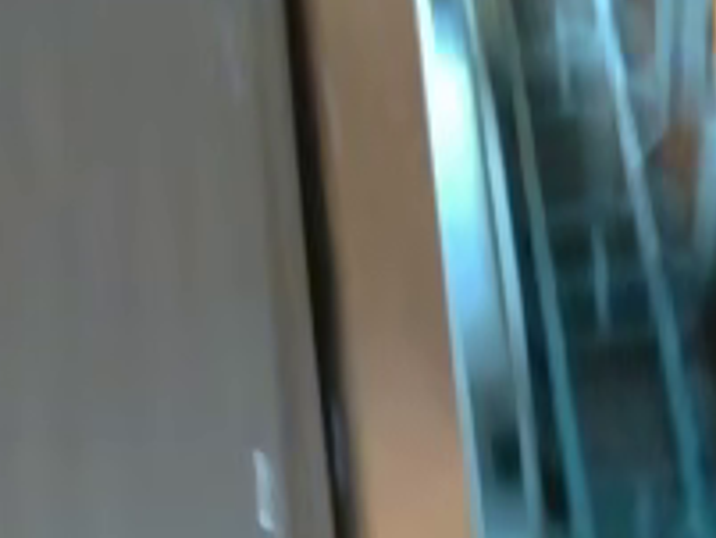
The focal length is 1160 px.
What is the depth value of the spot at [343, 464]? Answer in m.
Somewhere near 0.302 m.

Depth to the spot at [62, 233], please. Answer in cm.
Approximately 34.6 cm.

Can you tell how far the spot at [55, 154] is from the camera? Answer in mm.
The camera is 357 mm from the spot at [55, 154].

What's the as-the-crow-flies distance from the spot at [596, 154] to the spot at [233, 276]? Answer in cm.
Around 10.5 cm, point to point.

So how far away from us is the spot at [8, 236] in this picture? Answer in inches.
It's about 13.8 in away.

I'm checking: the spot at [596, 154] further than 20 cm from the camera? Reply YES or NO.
YES.

